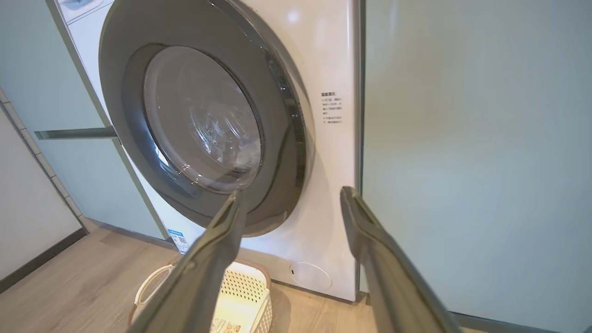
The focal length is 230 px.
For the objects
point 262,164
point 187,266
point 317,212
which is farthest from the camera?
point 317,212

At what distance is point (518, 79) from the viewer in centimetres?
24.4

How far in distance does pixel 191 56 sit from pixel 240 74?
125 mm

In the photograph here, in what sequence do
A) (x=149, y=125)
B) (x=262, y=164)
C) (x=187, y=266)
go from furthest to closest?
(x=149, y=125) > (x=262, y=164) > (x=187, y=266)

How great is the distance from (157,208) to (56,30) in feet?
1.637

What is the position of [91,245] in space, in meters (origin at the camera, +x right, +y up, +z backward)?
(-0.904, -0.353, -0.975)

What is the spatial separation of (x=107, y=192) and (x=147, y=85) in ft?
1.722

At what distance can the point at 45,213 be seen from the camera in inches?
36.57

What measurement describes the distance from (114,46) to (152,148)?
0.220 m

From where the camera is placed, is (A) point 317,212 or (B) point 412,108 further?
(A) point 317,212

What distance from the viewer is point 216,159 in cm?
50.7

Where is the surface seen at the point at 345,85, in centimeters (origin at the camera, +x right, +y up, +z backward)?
(7.1, 11.2, -31.1)

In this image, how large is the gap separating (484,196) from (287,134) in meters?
0.302

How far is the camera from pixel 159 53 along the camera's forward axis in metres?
0.411

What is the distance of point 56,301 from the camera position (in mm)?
723

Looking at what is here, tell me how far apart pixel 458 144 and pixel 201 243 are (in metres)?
0.344

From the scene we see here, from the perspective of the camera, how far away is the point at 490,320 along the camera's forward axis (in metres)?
0.446

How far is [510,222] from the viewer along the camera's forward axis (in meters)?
0.326

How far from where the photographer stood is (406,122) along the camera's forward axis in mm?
309

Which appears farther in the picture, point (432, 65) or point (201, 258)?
point (432, 65)

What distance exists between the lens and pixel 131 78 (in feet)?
1.478

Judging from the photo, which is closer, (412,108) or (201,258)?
(201,258)

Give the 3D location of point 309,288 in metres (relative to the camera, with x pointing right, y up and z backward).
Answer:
(0.041, -0.325, -0.596)
